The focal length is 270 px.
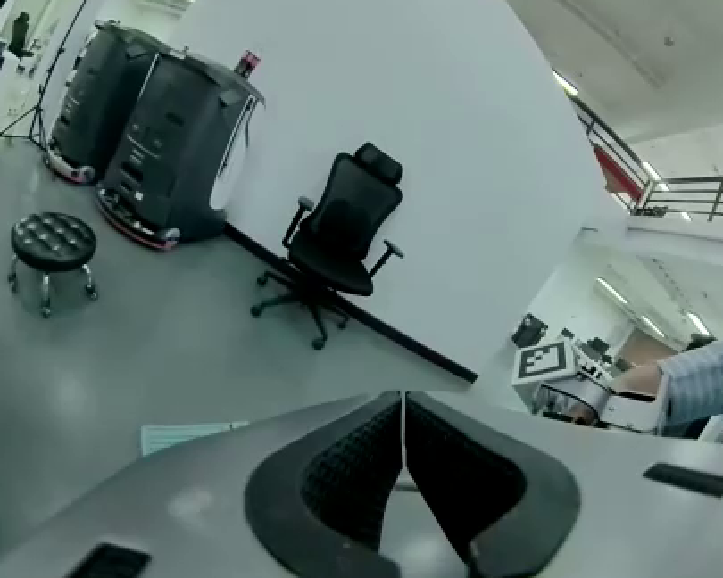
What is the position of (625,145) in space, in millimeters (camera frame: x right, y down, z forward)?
(3936, -2110, 2565)

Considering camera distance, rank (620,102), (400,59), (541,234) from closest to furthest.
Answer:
(400,59)
(541,234)
(620,102)

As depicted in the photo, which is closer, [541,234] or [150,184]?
[150,184]

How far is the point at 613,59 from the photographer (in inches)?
112.04

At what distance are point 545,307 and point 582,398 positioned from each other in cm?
581.9

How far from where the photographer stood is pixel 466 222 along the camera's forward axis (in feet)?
5.91

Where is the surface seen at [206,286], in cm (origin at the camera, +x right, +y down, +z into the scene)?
(-87.2, -0.3, 143.8)

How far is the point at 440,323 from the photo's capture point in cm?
206.1

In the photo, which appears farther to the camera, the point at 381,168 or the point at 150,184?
the point at 381,168

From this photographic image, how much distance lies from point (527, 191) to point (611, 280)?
16.994ft

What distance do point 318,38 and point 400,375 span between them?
8.016ft

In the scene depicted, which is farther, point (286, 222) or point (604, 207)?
point (604, 207)

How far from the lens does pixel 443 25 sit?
1.34m

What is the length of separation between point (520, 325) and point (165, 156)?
19.058ft

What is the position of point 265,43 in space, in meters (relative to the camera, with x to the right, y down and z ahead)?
(-0.776, -1.778, 1.501)

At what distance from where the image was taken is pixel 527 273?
1870mm

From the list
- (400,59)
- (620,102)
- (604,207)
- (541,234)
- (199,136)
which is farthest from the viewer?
(620,102)

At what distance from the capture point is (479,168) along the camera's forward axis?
1.67m

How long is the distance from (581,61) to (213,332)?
7.73 m

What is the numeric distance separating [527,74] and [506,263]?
58.29 inches

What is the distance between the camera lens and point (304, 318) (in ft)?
5.74

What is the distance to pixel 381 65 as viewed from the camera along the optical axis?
150.1cm

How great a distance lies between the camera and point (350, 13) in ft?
4.51
